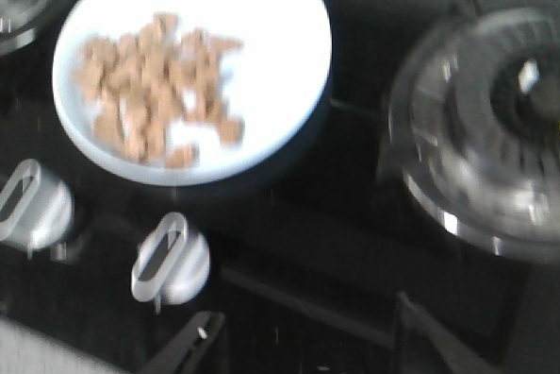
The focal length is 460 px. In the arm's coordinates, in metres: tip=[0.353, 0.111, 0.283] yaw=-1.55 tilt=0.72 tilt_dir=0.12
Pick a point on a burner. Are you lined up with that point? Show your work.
Burner: at (514, 123)
Going straight down, the gripper lands at: (335, 367)
Error right in the picture ≈ 0.109 m
Error up in the picture ≈ 0.130 m
Picture right, in the arm's axes = (cos(yaw), sin(yaw)) = (cos(-1.55), sin(-1.55)) = (0.021, -1.000)
Picture up, in the arm's axes = (-sin(yaw), cos(yaw)) = (1.000, 0.021)
Move = error right × picture right + error up × picture up = 0.109 × (0.021, -1.000) + 0.130 × (1.000, 0.021) = (0.132, -0.106) m
New position = tip + move = (0.353, 0.111) + (0.132, -0.106) = (0.485, 0.005) m
Distance to move = √(0.132² + (-0.106)²) = 0.169 m
Lined up (within 0.02 m)? 0.169 ≥ 0.02, so no
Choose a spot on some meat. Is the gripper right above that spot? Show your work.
Meat: at (155, 85)
Going straight down, the gripper lands at: (335, 367)
Error right in the picture ≈ -0.112 m
Error up in the picture ≈ 0.182 m
Picture right, in the arm's axes = (cos(yaw), sin(yaw)) = (cos(-1.55), sin(-1.55)) = (0.021, -1.000)
Picture up, in the arm's axes = (-sin(yaw), cos(yaw)) = (1.000, 0.021)
Move = error right × picture right + error up × picture up = -0.112 × (0.021, -1.000) + 0.182 × (1.000, 0.021) = (0.180, 0.116) m
New position = tip + move = (0.353, 0.111) + (0.180, 0.116) = (0.533, 0.227) m
Distance to move = √(0.180² + 0.116²) = 0.214 m
Lined up (within 0.02 m)? 0.214 ≥ 0.02, so no
